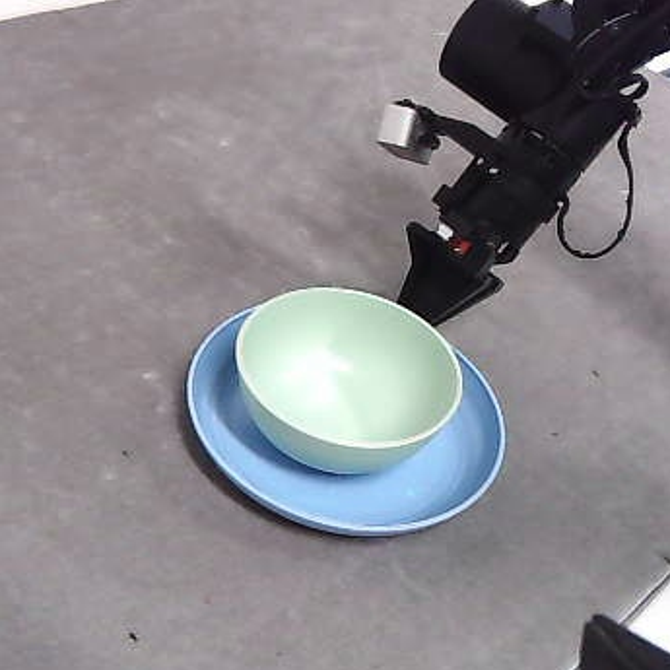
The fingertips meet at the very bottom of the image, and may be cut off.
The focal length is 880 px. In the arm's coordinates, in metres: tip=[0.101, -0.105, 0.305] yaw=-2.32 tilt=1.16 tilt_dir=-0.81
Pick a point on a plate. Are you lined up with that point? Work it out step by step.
Plate: at (435, 482)
Spot straight below the gripper: below the image
Offset right in the image ≈ 0.139 m
Offset up in the image ≈ 0.290 m
Image right, in the arm's axes = (cos(yaw), sin(yaw)) = (cos(-2.32), sin(-2.32)) = (-0.681, -0.732)
Image up, in the arm's axes = (-sin(yaw), cos(yaw)) = (0.732, -0.681)
Move = offset right × image right + offset up × image up = 0.139 × (-0.681, -0.732) + 0.290 × (0.732, -0.681) = (0.118, -0.299) m
New position = tip + move = (0.101, -0.105) + (0.118, -0.299) = (0.219, -0.404) m
Distance to move = √(0.118² + (-0.299)²) = 0.321 m
Lined up (within 0.02 m)? 0.321 ≥ 0.02, so no
